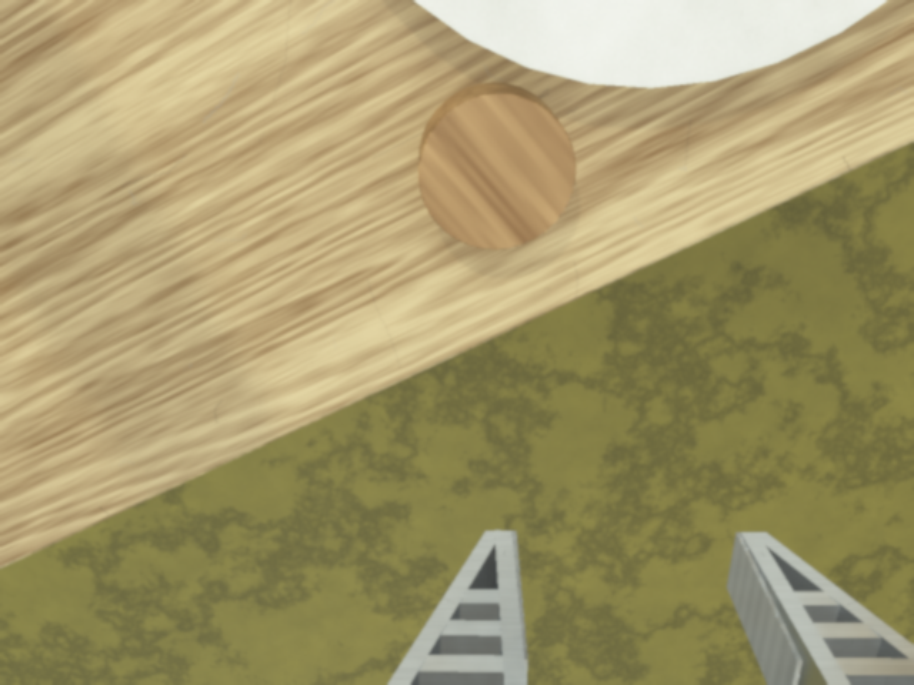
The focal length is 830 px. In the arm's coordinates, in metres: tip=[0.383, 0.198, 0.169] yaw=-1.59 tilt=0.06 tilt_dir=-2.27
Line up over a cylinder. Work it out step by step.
Cylinder: at (496, 166)
Where the gripper would land: (508, 197)
Error right in the picture ≈ -0.004 m
Error up in the picture ≈ 0.011 m
Picture right, in the arm's axes = (cos(yaw), sin(yaw)) = (cos(-1.59), sin(-1.59)) = (-0.019, -1.000)
Picture up, in the arm's axes = (-sin(yaw), cos(yaw)) = (1.000, -0.019)
Move = error right × picture right + error up × picture up = -0.004 × (-0.019, -1.000) + 0.011 × (1.000, -0.019) = (0.011, 0.004) m
New position = tip + move = (0.383, 0.198) + (0.011, 0.004) = (0.394, 0.202) m
Length of the move = √(0.011² + 0.004²) = 0.012 m
Lined up before the move (within 0.02 m)? 0.012 < 0.02, so yes
